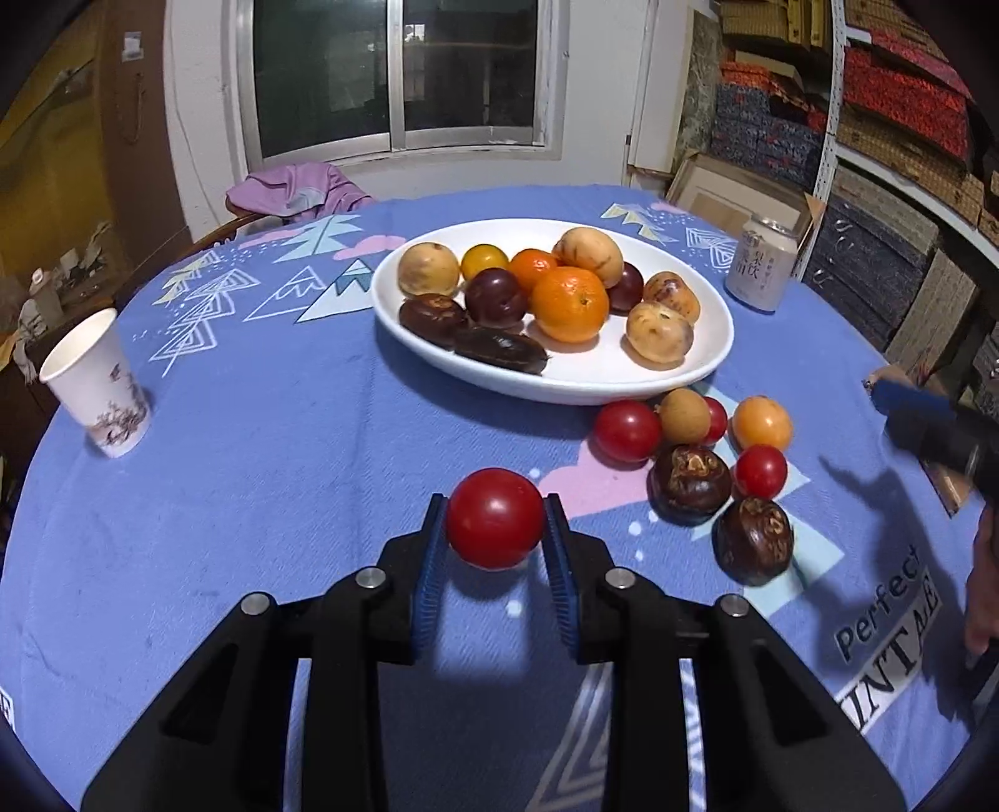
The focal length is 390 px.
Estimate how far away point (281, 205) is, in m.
0.81
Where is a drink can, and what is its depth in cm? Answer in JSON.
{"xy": [762, 271], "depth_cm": 28.5}
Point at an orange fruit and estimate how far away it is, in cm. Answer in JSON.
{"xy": [762, 425], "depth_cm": 17.2}
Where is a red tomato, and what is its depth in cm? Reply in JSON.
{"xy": [495, 526], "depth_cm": 10.2}
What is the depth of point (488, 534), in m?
0.10
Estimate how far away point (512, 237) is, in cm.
33.7
